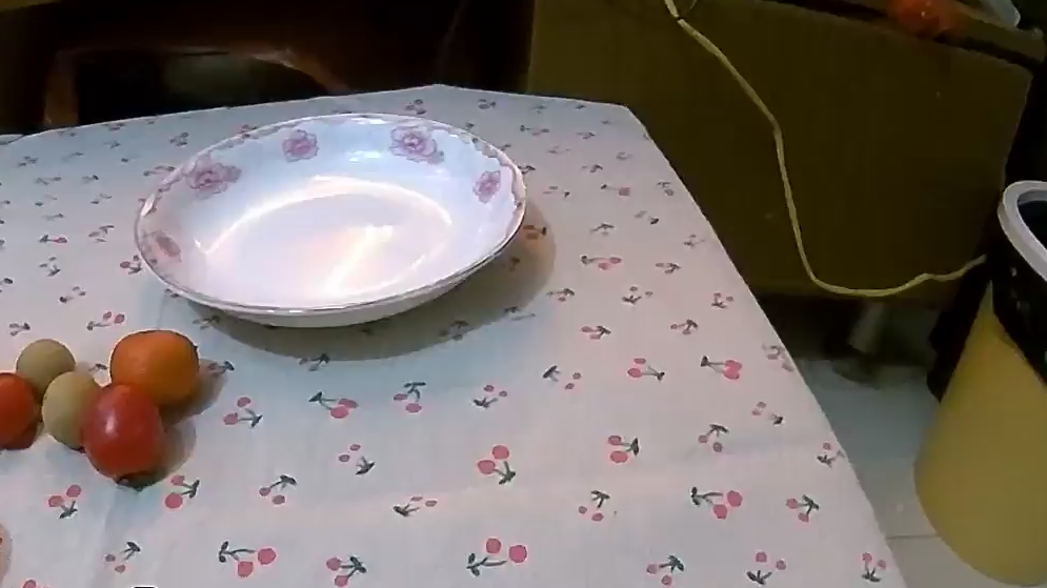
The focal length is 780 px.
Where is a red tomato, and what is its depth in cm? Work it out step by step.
Pixel: (119, 426)
Edge pixels: (124, 385), (124, 478)
Apparent size = 478 - 385 = 93 px
Real size ~ 3.3 cm
Depth = focal length * real size / apparent size = 780 * 3.3 / 93 = 27.7 cm
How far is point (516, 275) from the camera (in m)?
0.354
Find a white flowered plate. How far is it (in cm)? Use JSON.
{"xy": [318, 218], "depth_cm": 38.4}
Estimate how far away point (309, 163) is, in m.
0.409
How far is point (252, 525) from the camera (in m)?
0.253
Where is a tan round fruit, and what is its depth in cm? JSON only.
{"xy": [73, 393], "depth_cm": 26.9}
